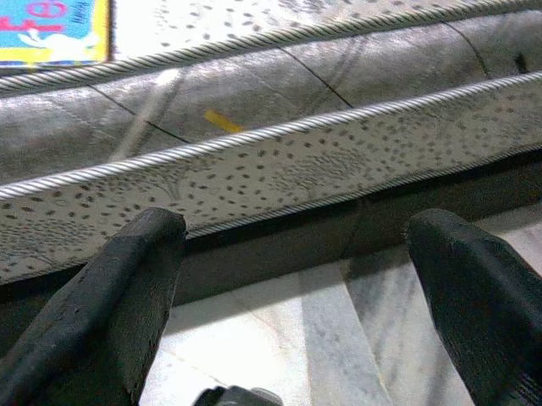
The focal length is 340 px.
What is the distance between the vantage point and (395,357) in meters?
0.55

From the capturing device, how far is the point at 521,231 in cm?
67.4

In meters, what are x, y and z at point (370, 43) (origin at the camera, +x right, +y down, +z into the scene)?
(0.080, -0.125, 0.274)

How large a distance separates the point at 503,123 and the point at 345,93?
223 mm

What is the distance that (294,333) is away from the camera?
1.819 feet

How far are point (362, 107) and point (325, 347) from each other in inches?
15.79

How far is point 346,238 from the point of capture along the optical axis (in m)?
0.54

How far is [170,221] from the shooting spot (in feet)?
0.30

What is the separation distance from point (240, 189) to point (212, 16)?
153 mm

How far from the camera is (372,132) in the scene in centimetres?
32.8

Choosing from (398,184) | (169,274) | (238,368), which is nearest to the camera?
(169,274)

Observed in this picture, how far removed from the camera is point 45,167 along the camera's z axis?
0.26 metres

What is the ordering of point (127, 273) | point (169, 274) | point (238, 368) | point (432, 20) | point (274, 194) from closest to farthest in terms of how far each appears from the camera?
point (127, 273)
point (169, 274)
point (432, 20)
point (274, 194)
point (238, 368)

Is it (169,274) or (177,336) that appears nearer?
(169,274)

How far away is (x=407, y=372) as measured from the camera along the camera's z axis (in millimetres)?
543

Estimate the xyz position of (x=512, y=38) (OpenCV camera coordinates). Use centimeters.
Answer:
(21.6, -14.4, 30.7)

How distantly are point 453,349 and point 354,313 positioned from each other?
1.757 feet

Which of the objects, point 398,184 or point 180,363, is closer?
point 398,184

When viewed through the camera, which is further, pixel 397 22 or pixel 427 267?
pixel 397 22

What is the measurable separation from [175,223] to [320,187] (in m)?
0.30

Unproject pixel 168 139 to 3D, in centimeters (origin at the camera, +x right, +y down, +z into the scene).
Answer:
(-7.8, -4.7, 26.9)

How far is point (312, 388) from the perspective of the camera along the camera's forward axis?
51.7cm

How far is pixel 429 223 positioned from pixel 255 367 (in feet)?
1.65
